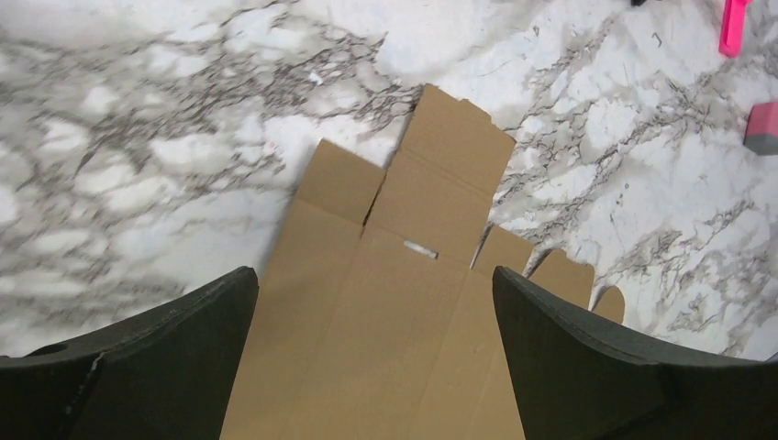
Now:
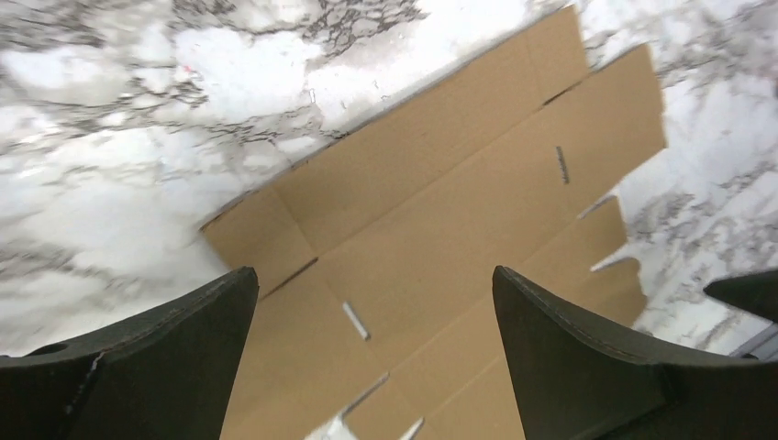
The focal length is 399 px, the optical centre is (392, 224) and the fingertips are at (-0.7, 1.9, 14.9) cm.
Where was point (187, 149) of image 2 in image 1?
[270, 205]
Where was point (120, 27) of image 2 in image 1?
[228, 118]
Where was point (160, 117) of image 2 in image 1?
[251, 182]
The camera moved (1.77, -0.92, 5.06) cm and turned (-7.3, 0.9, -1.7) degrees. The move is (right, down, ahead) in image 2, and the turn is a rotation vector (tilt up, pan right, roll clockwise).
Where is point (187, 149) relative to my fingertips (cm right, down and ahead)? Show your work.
Same point in image 1: (270, 205)
Lens distortion: small
Corrected for the turn = (270, 205) rotated by (7.3, -0.9, 1.7) degrees = (263, 149)
Disparity in x = 263 − 187 = 76 px
Pixels from centre = 263 − 392 = -129 px
Depth = (focal length × move right − pixels from centre × move ahead) ÷ disparity = (399 × 1.77 − (-129) × 5.06) ÷ 76 = (706.23 − (-652.74)) ÷ 76 = 1358.97 ÷ 76 = 17.9 cm
Right of the camera = (x − centre x) × depth ÷ focal length = (187 − 392) × 17.9 ÷ 399 = -9.2 cm
Down from the camera = (y − centre y) × depth ÷ focal length = (149 − 224) × 17.9 ÷ 399 = -3.4 cm
From the fingertips = (right, down, depth) − fingertips = (-9.2, -3.4, 17.9) − (-0.7, 1.9, 14.9) = (-8.5, -5.3, 3.0) cm
Between the fingers? no
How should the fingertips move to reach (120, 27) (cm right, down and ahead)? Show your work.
Same point in image 1: (228, 118)
Lens distortion: small
Corrected for the turn = (228, 118) rotated by (7.3, -0.9, 1.7) degrees = (217, 55)
Disparity in x = 217 − 120 = 97 px
Pixels from centre = 217 − 392 = -175 px
Depth = (focal length × move right − pixels from centre × move ahead) ÷ disparity = (399 × 1.77 − (-175) × 5.06) ÷ 97 = (706.23 − (-885.5)) ÷ 97 = 1591.73 ÷ 97 = 16.4 cm
Right of the camera ≈ -11.4 cm
Down from the camera ≈ -8.2 cm
From the fingertips = (right, down, depth) − fingertips = (-11.4, -8.2, 16.4) − (-0.7, 1.9, 14.9) = (-10.7, -10.1, 1.5) cm
Between the fingers? no
